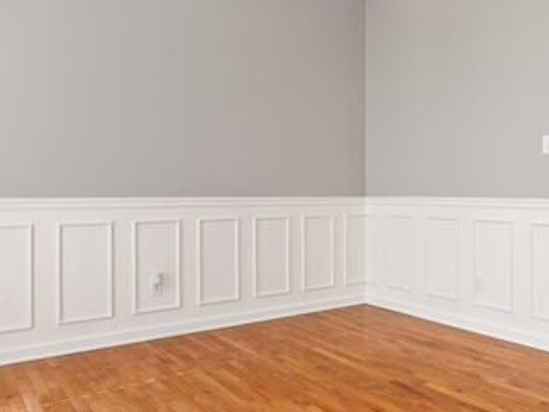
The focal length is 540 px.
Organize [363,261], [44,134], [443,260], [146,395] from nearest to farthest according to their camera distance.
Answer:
1. [146,395]
2. [44,134]
3. [443,260]
4. [363,261]

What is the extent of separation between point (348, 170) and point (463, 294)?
148 centimetres

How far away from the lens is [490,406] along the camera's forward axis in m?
2.47

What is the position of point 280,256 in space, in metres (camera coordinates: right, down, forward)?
(0.06, 0.40, 4.36)

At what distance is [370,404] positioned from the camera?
2.54 metres

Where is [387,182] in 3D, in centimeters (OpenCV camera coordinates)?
(100, -21, 464)

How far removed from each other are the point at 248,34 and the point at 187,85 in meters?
0.67

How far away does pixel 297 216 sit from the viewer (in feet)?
14.6

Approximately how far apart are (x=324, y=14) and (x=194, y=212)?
2045 millimetres

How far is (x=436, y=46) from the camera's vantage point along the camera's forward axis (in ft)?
13.4

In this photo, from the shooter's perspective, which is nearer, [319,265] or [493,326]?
[493,326]

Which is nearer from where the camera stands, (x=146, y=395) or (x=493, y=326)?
(x=146, y=395)

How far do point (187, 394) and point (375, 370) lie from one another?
3.36ft

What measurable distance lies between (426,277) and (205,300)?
171 cm

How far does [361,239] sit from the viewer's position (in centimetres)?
481

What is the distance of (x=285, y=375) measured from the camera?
118 inches

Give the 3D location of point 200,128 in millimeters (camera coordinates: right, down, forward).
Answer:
(-520, -570, 3982)

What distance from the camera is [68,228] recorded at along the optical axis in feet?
11.6

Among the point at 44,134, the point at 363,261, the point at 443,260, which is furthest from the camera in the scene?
the point at 363,261

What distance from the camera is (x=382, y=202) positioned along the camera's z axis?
15.4ft

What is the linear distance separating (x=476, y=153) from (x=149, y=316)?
257 centimetres

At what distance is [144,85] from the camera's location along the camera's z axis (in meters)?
3.75

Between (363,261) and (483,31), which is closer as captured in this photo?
(483,31)
